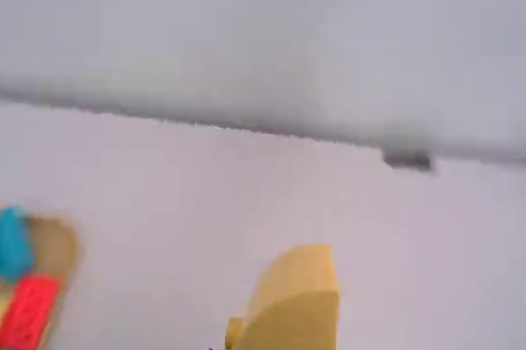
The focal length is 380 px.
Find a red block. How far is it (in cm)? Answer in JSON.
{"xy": [23, 323], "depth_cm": 31.5}
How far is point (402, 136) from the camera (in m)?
0.505
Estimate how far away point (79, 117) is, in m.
0.452
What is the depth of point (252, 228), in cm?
40.8
